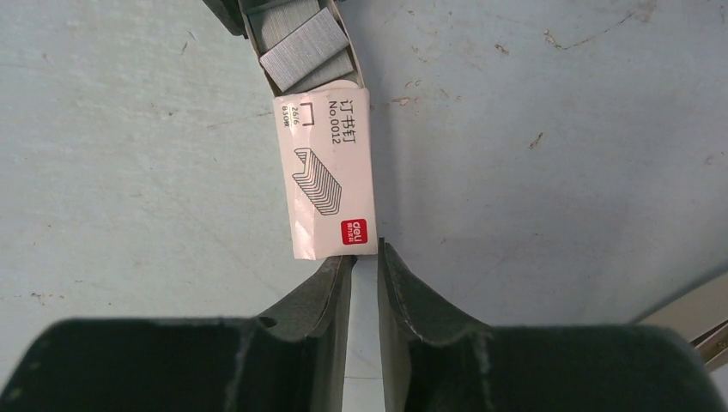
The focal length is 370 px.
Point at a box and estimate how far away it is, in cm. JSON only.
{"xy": [330, 176], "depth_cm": 11.8}
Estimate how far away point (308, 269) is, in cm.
15.4
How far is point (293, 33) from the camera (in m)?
0.110
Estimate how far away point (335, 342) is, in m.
0.074
